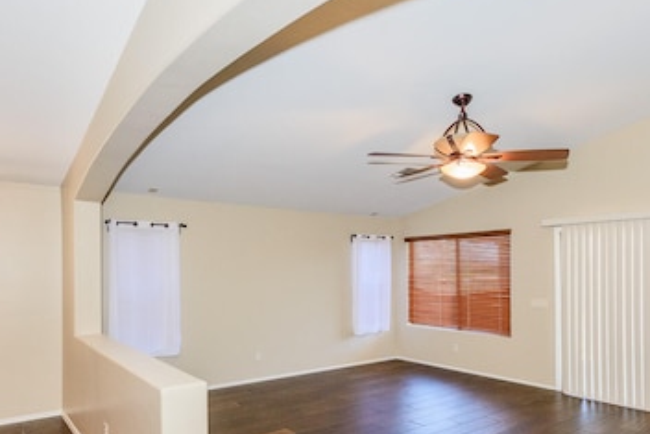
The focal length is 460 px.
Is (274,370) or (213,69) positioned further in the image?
(274,370)

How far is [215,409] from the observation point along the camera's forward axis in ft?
15.5

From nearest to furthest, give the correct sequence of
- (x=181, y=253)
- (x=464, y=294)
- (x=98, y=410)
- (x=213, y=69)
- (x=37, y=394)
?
(x=213, y=69), (x=98, y=410), (x=37, y=394), (x=181, y=253), (x=464, y=294)

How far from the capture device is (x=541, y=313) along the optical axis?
218 inches

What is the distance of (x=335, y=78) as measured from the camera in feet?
11.3

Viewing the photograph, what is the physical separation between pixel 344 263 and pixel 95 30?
17.2 feet

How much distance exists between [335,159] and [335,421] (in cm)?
272

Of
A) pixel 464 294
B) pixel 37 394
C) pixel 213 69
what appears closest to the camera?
pixel 213 69

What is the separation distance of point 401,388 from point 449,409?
96 centimetres

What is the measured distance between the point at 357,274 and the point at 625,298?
349 cm

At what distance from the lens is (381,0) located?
268cm

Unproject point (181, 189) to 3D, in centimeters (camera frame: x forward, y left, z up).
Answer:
(539, 166, 27)

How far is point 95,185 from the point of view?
3.76 m

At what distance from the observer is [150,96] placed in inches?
81.6

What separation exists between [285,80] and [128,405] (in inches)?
94.9

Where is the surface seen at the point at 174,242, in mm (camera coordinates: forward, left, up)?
(5504, 1813, -363)

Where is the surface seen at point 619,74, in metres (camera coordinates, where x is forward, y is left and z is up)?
(3.93, -2.40, 1.11)

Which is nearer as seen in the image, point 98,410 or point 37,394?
point 98,410

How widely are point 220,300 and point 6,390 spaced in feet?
8.01

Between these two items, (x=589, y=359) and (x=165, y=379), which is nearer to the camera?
(x=165, y=379)

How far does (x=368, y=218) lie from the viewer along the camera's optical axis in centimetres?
745

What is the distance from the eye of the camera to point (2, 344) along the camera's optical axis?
433cm

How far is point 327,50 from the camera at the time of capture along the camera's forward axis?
308 centimetres
